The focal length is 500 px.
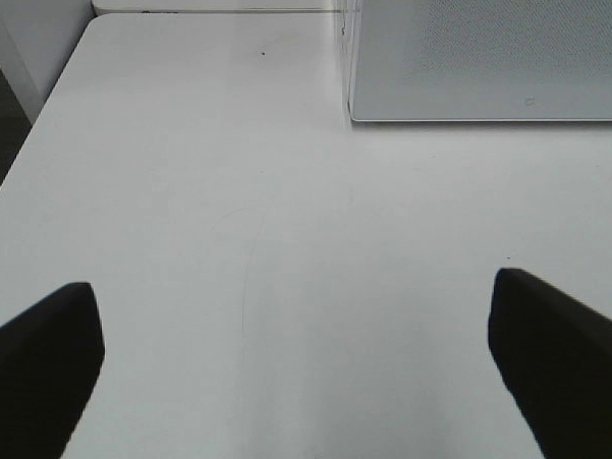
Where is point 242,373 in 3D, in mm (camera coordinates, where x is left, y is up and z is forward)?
(45, -102, 364)

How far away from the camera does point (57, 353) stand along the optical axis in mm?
102

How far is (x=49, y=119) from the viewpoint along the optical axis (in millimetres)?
548

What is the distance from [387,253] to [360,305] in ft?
0.180

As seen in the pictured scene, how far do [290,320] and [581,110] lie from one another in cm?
35.8

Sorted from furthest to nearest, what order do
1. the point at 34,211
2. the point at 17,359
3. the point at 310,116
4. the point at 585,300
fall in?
the point at 310,116
the point at 34,211
the point at 585,300
the point at 17,359

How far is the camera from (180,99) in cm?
56.5

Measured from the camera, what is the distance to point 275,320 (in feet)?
1.277

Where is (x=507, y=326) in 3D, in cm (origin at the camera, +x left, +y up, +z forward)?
(-4.5, -2.2, 11.6)

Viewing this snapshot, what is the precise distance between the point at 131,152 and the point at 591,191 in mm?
441

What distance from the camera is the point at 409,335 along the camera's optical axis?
0.379 meters

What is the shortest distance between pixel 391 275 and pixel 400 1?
0.732 feet

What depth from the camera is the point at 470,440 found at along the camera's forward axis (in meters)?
0.334

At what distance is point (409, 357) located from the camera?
36.9 centimetres

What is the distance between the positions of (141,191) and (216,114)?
0.129 m

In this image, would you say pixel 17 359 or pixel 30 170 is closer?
pixel 17 359

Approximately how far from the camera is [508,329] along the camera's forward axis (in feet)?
0.381

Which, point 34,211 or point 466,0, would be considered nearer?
point 466,0

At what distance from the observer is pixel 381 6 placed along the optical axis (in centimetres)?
41.1

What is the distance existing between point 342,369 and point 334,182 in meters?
0.183

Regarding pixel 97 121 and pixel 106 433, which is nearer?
pixel 106 433

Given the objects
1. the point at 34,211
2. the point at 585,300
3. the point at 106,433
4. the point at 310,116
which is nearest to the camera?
the point at 106,433

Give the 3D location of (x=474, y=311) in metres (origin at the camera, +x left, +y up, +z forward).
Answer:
(-0.128, -0.062, 0.391)
